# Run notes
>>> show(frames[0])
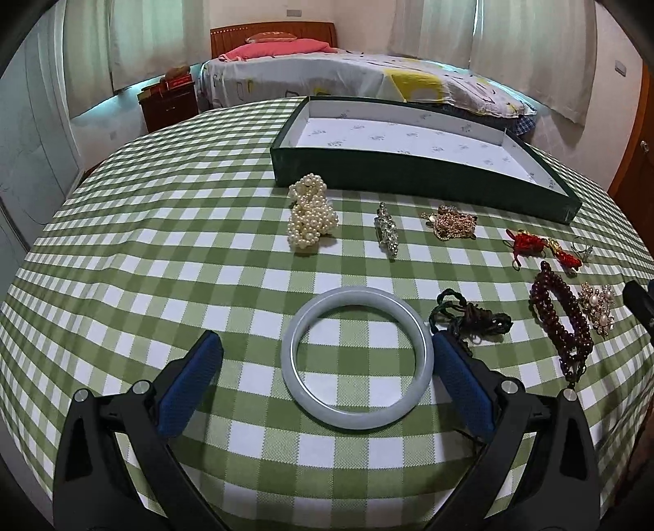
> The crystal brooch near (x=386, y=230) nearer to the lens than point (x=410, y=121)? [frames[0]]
yes
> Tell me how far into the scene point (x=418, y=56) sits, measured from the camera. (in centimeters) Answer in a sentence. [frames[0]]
The distance between the lens and point (x=418, y=56) is 136.7 cm.
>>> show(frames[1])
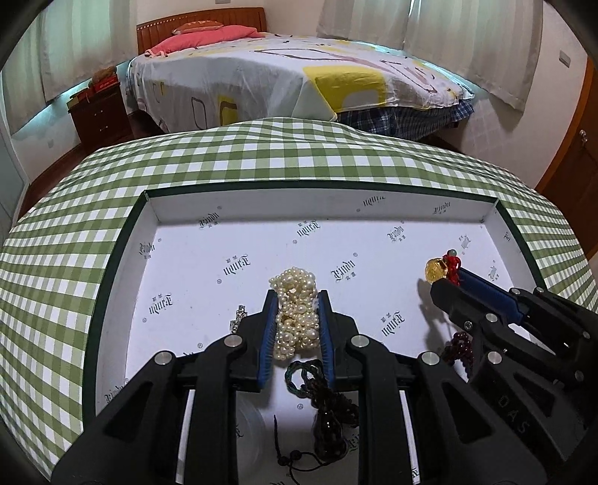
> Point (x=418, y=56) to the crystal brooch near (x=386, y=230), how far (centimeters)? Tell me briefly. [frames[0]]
Straight-line distance, point (x=418, y=56) to the crystal brooch near (x=386, y=230): 211.9 cm.
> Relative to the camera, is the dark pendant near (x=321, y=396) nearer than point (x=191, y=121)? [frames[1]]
yes
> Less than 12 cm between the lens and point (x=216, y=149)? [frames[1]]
no
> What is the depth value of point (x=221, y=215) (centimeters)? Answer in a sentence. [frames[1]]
From where the picture was taken, point (x=221, y=215) is about 16.6 cm away.
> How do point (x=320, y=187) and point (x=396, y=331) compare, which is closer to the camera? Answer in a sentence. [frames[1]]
Between point (x=320, y=187) and point (x=396, y=331), the one closer to the camera is point (x=396, y=331).
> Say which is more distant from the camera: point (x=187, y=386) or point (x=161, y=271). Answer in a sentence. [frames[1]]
Of point (x=187, y=386) and point (x=161, y=271), the more distant from the viewpoint is point (x=161, y=271).
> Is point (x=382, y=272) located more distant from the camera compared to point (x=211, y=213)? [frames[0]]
no
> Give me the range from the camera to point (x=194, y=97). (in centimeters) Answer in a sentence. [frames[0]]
The range from the camera to point (x=194, y=97) is 144.0 cm.
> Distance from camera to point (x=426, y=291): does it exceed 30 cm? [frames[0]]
no
